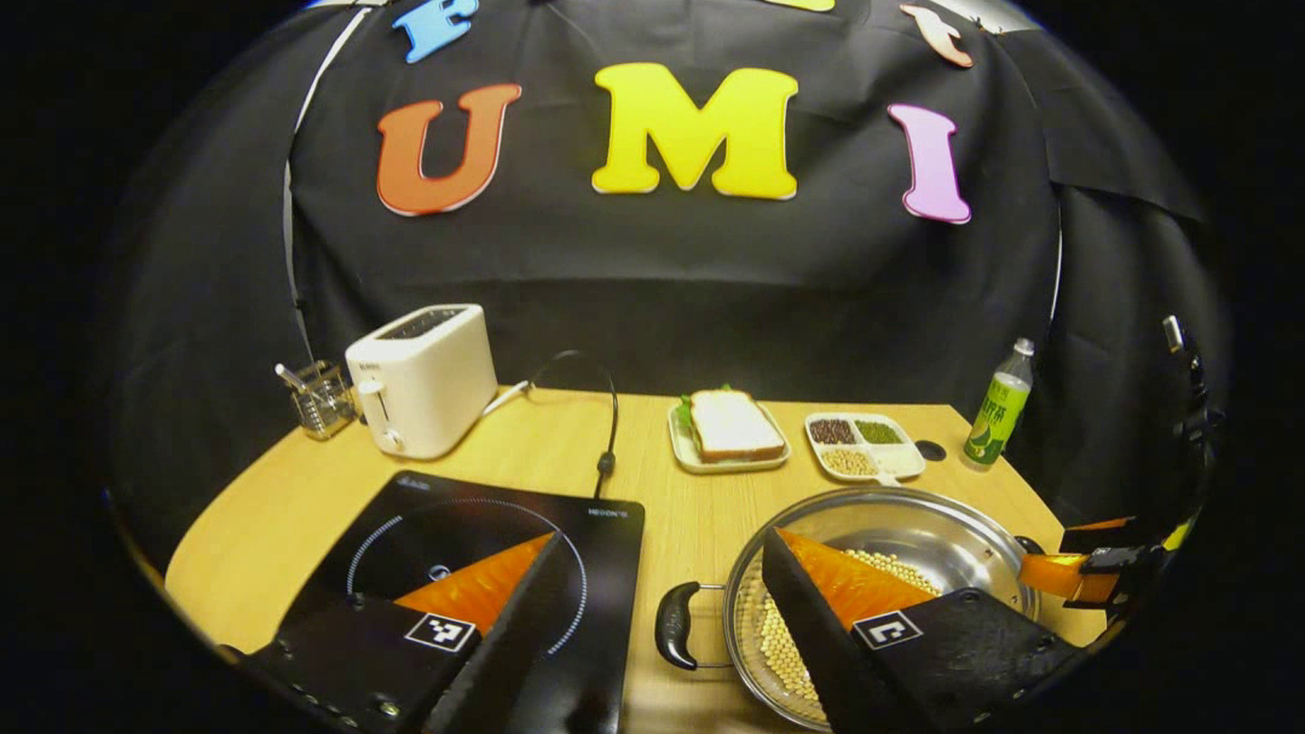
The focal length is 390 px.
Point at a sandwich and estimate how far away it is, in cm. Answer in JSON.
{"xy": [737, 434], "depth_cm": 46.8}
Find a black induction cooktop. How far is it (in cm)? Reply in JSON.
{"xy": [436, 522], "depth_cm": 27.6}
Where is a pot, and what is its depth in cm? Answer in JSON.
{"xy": [902, 522], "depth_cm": 29.5}
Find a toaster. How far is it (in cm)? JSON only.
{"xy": [419, 365], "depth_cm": 38.4}
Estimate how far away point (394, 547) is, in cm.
23.7
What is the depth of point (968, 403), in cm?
73.3
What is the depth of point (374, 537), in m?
0.24
